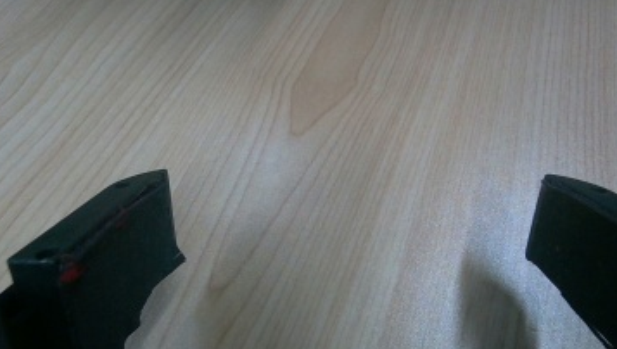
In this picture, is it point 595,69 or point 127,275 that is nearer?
point 127,275

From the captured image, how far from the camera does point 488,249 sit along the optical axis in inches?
4.13

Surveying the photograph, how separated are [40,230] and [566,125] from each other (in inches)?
6.93

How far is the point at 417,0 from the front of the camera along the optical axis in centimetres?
16.7

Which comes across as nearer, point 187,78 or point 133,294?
point 133,294

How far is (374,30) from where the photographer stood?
0.519 ft

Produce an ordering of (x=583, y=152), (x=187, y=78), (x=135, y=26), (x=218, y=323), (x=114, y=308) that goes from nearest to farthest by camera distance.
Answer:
(x=114, y=308) → (x=218, y=323) → (x=583, y=152) → (x=187, y=78) → (x=135, y=26)

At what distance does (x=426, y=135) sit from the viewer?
12.7 cm

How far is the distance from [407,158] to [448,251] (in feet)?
0.109

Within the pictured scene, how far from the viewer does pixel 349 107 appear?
0.136 meters

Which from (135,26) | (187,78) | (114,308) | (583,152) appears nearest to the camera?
(114,308)

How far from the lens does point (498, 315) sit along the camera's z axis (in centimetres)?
9.5

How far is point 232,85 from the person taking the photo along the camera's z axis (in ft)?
0.480

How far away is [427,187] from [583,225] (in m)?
0.048

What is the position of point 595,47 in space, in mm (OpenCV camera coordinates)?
(113, -50, 144)

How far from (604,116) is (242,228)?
12.8 cm

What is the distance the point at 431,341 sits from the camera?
93mm

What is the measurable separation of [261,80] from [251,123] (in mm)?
22

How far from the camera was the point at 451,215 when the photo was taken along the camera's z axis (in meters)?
0.111

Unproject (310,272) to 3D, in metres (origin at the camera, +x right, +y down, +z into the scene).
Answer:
(0.001, 0.027, 0.105)

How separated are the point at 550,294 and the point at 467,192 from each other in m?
0.035

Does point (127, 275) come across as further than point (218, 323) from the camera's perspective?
No

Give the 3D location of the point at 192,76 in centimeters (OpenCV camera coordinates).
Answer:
(-4.6, -3.9, 15.0)
